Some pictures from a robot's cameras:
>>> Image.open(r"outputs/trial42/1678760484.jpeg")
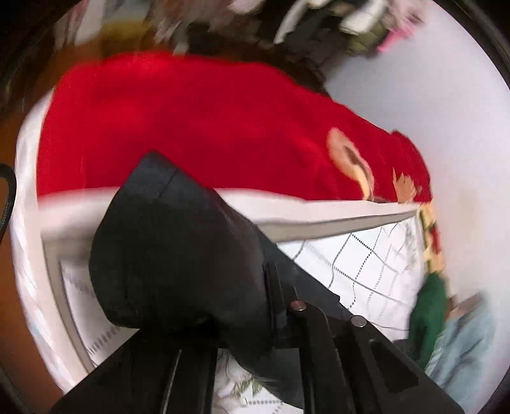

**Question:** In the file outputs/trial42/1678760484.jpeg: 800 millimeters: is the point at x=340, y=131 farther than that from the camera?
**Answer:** no

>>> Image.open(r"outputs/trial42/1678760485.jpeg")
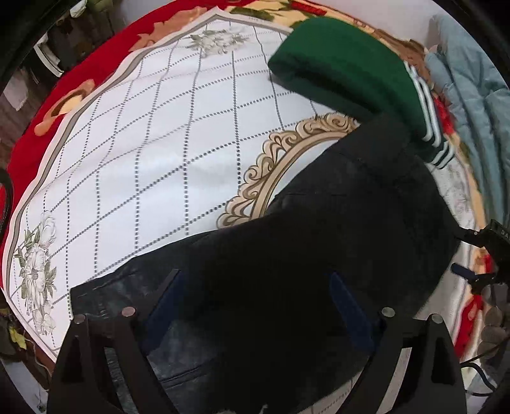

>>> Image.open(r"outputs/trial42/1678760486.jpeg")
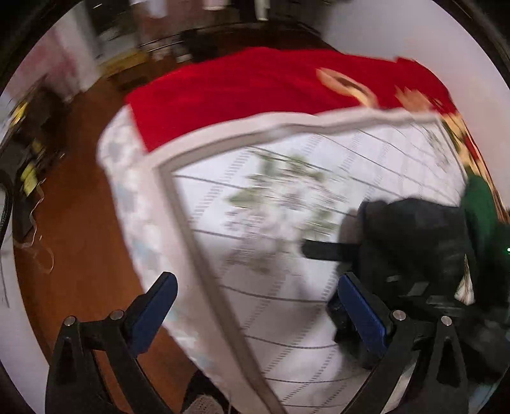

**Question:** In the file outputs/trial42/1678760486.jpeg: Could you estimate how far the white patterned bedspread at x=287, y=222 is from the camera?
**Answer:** 215 millimeters

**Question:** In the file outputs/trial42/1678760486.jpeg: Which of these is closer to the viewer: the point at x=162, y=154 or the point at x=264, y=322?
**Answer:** the point at x=264, y=322

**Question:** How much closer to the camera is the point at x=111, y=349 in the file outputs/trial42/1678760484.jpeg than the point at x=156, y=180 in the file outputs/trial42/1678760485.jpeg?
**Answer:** 67 millimeters

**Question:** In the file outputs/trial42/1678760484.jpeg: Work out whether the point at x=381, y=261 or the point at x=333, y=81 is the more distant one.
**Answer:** the point at x=333, y=81

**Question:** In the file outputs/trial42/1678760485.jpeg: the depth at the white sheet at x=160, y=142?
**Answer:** 180 millimeters

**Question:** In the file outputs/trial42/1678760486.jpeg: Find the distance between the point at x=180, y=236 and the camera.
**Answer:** 205 millimeters

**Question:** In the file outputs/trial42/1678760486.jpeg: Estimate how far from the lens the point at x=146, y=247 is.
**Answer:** 204 millimeters

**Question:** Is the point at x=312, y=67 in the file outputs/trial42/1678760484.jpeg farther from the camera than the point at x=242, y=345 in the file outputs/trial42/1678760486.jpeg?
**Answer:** yes

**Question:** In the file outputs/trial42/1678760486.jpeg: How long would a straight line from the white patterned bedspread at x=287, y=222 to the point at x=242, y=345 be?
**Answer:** 148 millimeters

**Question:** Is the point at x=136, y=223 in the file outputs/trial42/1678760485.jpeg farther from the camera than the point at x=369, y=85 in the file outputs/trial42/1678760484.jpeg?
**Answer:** no

